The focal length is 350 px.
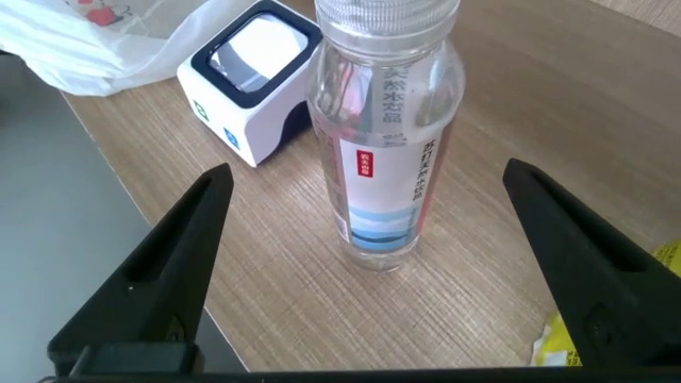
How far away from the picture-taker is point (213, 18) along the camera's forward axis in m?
0.329

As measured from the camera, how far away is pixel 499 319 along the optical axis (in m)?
0.223

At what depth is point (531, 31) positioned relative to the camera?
1.101 ft

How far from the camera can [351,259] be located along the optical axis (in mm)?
241

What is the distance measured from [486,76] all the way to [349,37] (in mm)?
272

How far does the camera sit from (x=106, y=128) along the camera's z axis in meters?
0.332

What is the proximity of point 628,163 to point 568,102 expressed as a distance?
0.067m

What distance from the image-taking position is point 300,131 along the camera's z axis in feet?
0.992

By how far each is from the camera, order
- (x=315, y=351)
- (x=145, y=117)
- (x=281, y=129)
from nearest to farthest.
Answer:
(x=315, y=351) < (x=281, y=129) < (x=145, y=117)

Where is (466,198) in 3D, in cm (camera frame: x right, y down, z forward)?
(9.7, 0.5, 26.2)

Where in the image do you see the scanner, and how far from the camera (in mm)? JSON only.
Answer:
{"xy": [249, 79], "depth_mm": 261}

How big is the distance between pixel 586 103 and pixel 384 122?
274 mm

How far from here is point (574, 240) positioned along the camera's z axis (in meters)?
0.083

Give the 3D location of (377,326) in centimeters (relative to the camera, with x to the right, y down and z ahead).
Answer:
(2.6, 8.8, 22.7)

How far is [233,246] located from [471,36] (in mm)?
297

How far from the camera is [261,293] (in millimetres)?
244

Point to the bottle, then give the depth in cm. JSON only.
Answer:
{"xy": [385, 138], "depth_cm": 10.9}

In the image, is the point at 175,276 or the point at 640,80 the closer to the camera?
the point at 175,276

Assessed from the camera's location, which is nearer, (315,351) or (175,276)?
(175,276)
